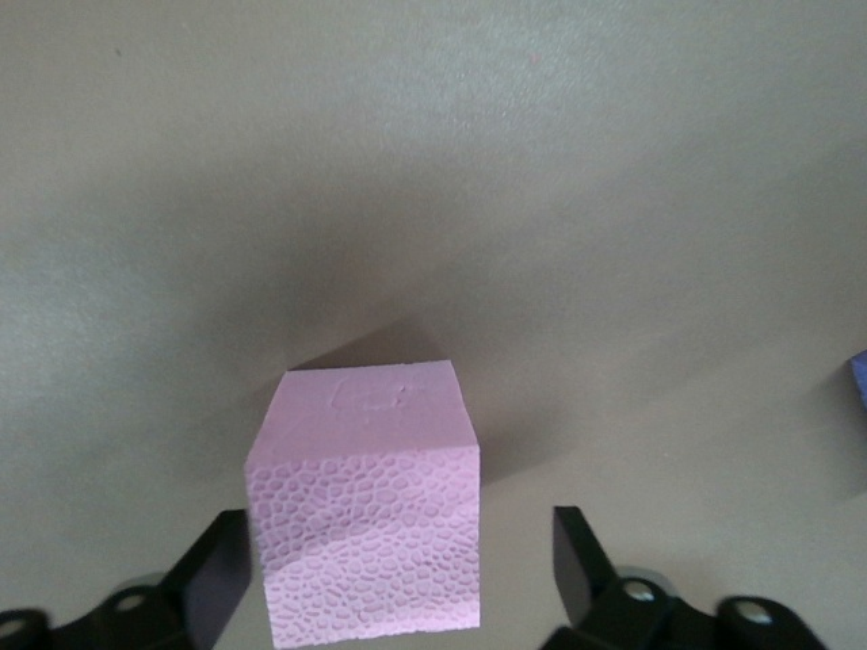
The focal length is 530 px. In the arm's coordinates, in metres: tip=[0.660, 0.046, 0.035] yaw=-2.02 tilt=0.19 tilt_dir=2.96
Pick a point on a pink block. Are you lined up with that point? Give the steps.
Pink block: at (362, 461)
Spot straight below the gripper: (402, 517)
Gap right in the picture: about -0.009 m
Gap up in the picture: about 0.035 m
Picture right, in the arm's axes = (cos(yaw), sin(yaw)) = (cos(-2.02), sin(-2.02)) = (-0.434, -0.901)
Picture up, in the arm's axes = (-sin(yaw), cos(yaw)) = (0.901, -0.434)
Move = gap right * picture right + gap up * picture up = -0.009 * (-0.434, -0.901) + 0.035 * (0.901, -0.434) = (0.035, -0.007) m
Target = tip + move = (0.660, 0.046) + (0.035, -0.007) = (0.695, 0.039) m
Length of the move = sqrt(0.035^2 + (-0.007)^2) = 0.036 m
Lined up (within 0.02 m)? 0.036 >= 0.02, so no
